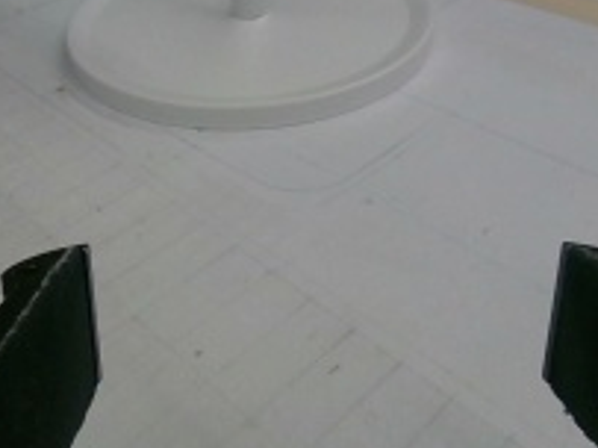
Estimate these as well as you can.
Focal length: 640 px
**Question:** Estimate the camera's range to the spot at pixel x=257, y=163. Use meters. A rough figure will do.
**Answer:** 0.29 metres

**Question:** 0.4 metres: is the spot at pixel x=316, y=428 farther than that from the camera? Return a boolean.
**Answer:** false

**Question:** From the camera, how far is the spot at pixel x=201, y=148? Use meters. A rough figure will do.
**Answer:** 0.29 metres

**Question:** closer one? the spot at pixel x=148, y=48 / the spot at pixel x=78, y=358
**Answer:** the spot at pixel x=78, y=358

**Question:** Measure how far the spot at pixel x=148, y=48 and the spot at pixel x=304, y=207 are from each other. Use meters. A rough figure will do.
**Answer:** 0.15 metres

